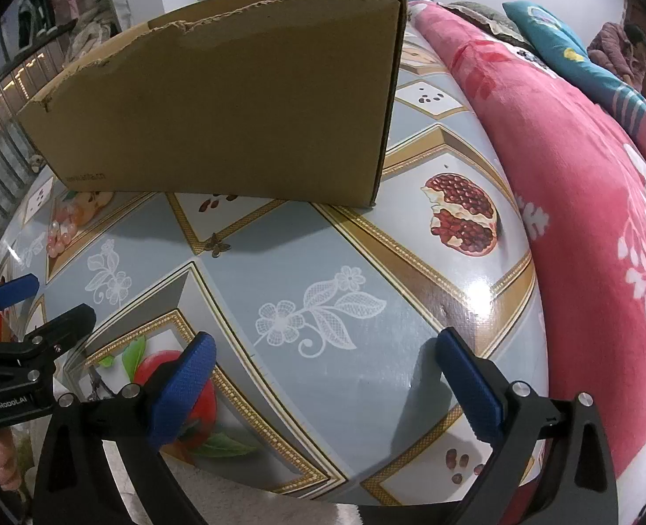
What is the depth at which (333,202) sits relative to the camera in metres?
0.147

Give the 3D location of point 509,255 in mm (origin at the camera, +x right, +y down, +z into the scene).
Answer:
(108, -4, 130)

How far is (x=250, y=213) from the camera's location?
0.493ft

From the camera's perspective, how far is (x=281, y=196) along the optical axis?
150 millimetres

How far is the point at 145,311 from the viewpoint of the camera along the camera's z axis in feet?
0.400

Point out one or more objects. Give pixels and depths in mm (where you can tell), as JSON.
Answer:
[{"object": "pink flowered blanket", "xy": [592, 215]}, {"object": "box", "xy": [222, 114], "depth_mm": 102}]

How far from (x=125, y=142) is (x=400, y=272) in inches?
6.92

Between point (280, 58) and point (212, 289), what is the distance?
0.109 metres

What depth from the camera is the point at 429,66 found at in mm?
256

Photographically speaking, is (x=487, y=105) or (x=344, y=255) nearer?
(x=344, y=255)

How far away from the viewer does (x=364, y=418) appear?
0.321ft

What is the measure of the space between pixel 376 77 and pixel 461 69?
1.196ft

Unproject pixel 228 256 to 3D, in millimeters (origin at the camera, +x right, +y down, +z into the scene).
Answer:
(-50, -3, 137)

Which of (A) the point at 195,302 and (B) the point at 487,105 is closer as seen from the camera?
(A) the point at 195,302

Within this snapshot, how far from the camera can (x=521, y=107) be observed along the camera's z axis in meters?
0.193

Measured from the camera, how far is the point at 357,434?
0.310 ft

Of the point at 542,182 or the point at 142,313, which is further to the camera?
the point at 542,182

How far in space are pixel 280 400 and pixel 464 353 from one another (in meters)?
0.076
